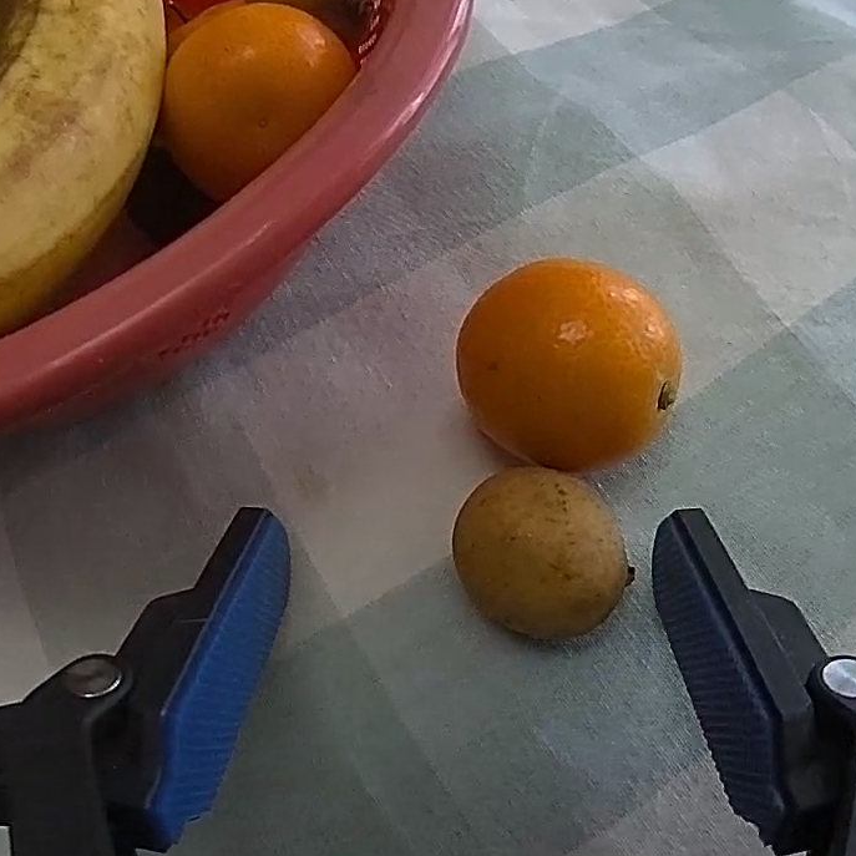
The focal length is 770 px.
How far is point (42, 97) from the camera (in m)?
0.095
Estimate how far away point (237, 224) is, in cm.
8.9
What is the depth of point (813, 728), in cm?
6.8
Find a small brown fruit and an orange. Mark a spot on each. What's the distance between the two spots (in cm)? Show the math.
Small brown fruit: pixel (537, 546), depth ≈ 10.6 cm
Orange: pixel (571, 360), depth ≈ 11.3 cm
Offset in the image plane ≈ 2.7 cm
Depth offset = 11.3 − 10.6 = 0.7 cm
Straight-line distance = √(offset in the image plane² + depth offset²) = √(2.7² + 0.7²) = 2.8 cm
